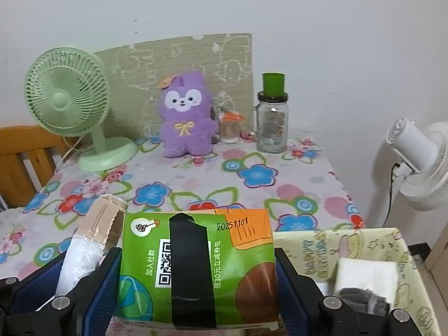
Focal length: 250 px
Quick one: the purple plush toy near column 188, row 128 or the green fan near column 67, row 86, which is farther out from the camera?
the purple plush toy

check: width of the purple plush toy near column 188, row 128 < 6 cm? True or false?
false

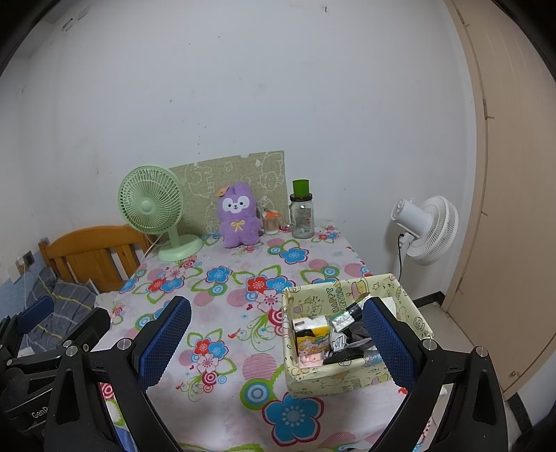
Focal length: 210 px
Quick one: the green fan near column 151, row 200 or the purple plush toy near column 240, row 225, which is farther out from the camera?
the purple plush toy

